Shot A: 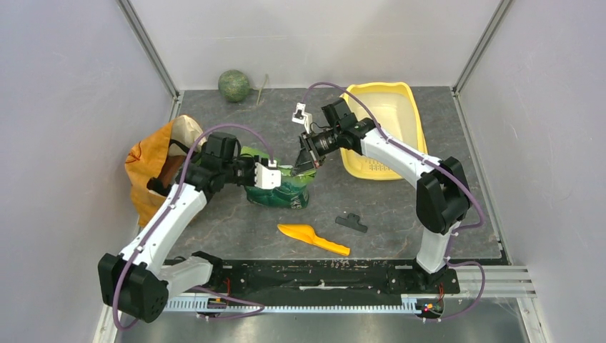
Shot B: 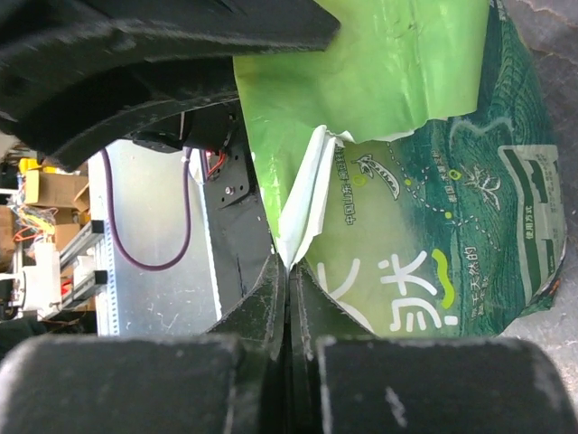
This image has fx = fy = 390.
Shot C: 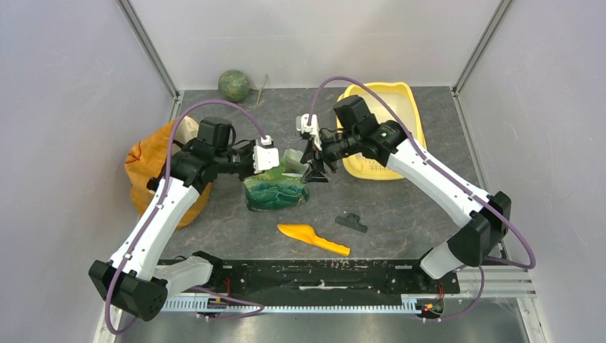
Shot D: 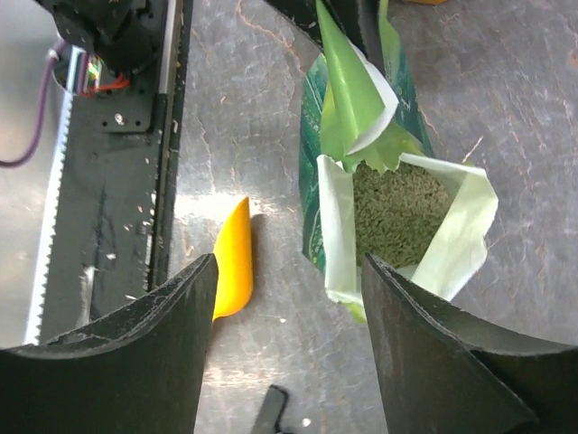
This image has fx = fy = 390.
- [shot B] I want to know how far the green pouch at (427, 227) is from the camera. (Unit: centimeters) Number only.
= 16.1
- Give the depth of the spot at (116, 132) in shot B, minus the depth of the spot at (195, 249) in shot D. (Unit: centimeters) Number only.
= -25.6
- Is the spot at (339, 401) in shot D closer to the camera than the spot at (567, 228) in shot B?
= no
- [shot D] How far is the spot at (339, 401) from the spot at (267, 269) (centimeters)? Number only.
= 14.7
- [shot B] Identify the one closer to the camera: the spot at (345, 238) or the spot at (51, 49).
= spot at (51, 49)
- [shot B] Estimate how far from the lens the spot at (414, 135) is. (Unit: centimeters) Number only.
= 16.0
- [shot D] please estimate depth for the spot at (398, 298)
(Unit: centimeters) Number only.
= 9.8
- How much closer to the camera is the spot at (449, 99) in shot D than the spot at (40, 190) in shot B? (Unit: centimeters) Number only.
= 256.5
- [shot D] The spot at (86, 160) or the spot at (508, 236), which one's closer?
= spot at (508, 236)
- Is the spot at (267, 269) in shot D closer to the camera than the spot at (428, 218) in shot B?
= no
